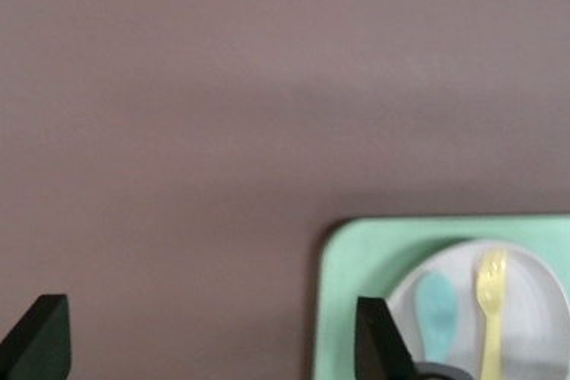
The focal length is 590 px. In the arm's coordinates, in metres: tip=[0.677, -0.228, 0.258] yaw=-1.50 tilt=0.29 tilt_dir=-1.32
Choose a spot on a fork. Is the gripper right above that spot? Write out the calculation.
Fork: at (491, 272)
Spot straight below the gripper: (128, 198)
Gap right in the image ≈ 0.293 m
Gap up in the image ≈ -0.081 m
Image right, in the arm's axes = (cos(yaw), sin(yaw)) = (cos(-1.50), sin(-1.50)) = (0.071, -0.997)
Image up, in the arm's axes = (-sin(yaw), cos(yaw)) = (0.997, 0.071)
Move = gap right * image right + gap up * image up = 0.293 * (0.071, -0.997) + (-0.081) * (0.997, 0.071) = (-0.060, -0.298) m
Target = tip + move = (0.677, -0.228) + (-0.060, -0.298) = (0.617, -0.526) m
Length of the move = sqrt((-0.060)^2 + (-0.298)^2) = 0.304 m
Lined up (within 0.02 m)? 0.304 >= 0.02, so no
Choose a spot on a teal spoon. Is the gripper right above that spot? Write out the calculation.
Teal spoon: at (433, 300)
Spot straight below the gripper: (128, 198)
Gap right in the image ≈ 0.237 m
Gap up in the image ≈ -0.097 m
Image right, in the arm's axes = (cos(yaw), sin(yaw)) = (cos(-1.50), sin(-1.50)) = (0.071, -0.997)
Image up, in the arm's axes = (-sin(yaw), cos(yaw)) = (0.997, 0.071)
Move = gap right * image right + gap up * image up = 0.237 * (0.071, -0.997) + (-0.097) * (0.997, 0.071) = (-0.080, -0.243) m
Target = tip + move = (0.677, -0.228) + (-0.080, -0.243) = (0.597, -0.471) m
Length of the move = sqrt((-0.080)^2 + (-0.243)^2) = 0.256 m
Lined up (within 0.02 m)? 0.256 >= 0.02, so no
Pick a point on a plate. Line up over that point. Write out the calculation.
Plate: at (538, 326)
Spot straight below the gripper: (128, 198)
Gap right in the image ≈ 0.346 m
Gap up in the image ≈ -0.136 m
Image right, in the arm's axes = (cos(yaw), sin(yaw)) = (cos(-1.50), sin(-1.50)) = (0.071, -0.997)
Image up, in the arm's axes = (-sin(yaw), cos(yaw)) = (0.997, 0.071)
Move = gap right * image right + gap up * image up = 0.346 * (0.071, -0.997) + (-0.136) * (0.997, 0.071) = (-0.111, -0.355) m
Target = tip + move = (0.677, -0.228) + (-0.111, -0.355) = (0.566, -0.583) m
Length of the move = sqrt((-0.111)^2 + (-0.355)^2) = 0.372 m
Already lined up (within 0.02 m)? 0.372 >= 0.02, so no
